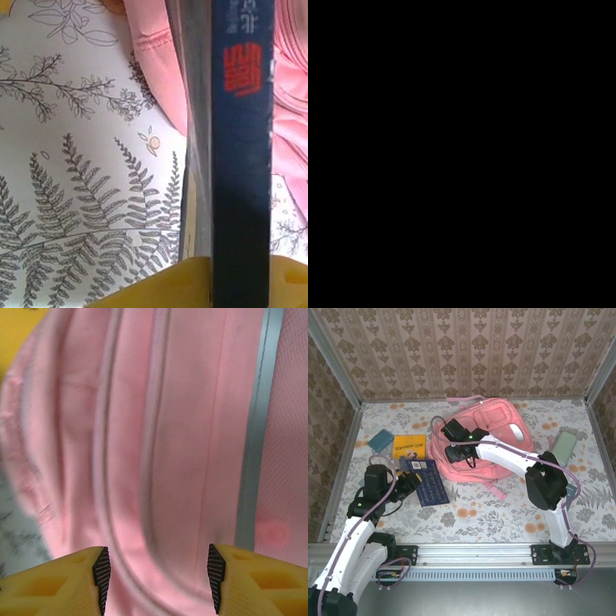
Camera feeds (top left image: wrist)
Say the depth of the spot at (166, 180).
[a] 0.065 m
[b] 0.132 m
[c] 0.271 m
c
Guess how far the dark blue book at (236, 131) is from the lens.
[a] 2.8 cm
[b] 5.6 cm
b
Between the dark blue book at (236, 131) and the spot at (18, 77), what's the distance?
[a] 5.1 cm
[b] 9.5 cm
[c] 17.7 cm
c
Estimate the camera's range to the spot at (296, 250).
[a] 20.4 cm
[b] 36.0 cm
b
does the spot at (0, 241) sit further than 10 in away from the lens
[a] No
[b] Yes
a
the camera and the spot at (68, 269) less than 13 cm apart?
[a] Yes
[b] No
b
